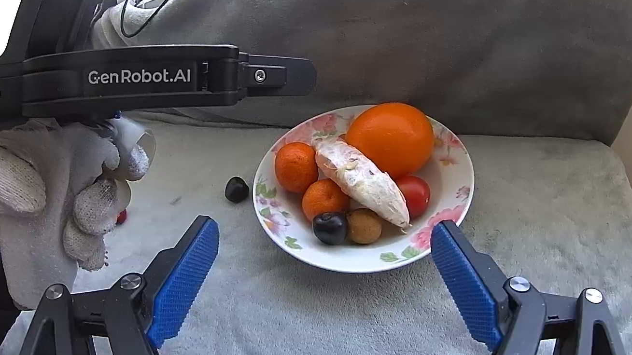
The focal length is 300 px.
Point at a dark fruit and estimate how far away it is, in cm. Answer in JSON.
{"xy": [330, 227], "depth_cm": 19.1}
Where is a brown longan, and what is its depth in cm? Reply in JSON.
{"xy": [363, 226], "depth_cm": 19.8}
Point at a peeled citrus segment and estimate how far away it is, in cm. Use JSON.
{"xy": [362, 180], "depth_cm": 19.8}
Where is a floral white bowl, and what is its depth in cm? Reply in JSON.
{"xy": [456, 169], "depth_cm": 22.1}
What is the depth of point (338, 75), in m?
0.290
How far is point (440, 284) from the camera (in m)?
0.174
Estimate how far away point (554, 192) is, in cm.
20.2
